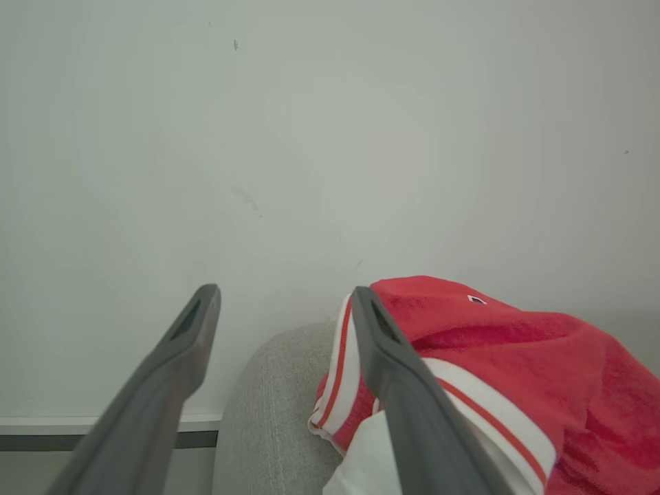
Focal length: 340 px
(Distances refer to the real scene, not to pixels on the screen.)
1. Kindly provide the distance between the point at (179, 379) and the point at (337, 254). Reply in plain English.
Straight-line distance, the point at (179, 379) to the point at (337, 254): 39.2 centimetres.
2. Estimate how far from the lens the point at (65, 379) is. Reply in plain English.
Measured from the camera, the point at (65, 379) is 42.0 centimetres away.
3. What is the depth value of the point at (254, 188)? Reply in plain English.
In camera coordinates, the point at (254, 188) has a depth of 40.3 centimetres.
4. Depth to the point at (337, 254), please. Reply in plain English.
As far as I can tell, the point at (337, 254) is 46.3 centimetres from the camera.
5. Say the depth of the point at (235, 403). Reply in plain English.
The camera is separated from the point at (235, 403) by 28.9 centimetres.
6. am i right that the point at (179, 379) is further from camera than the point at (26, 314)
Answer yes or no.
no
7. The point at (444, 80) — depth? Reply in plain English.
Seen from the camera, the point at (444, 80) lies at a depth of 41.8 centimetres.
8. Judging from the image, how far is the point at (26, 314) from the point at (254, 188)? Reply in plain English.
Measured in 3D, the distance from the point at (26, 314) to the point at (254, 188) is 34.1 centimetres.
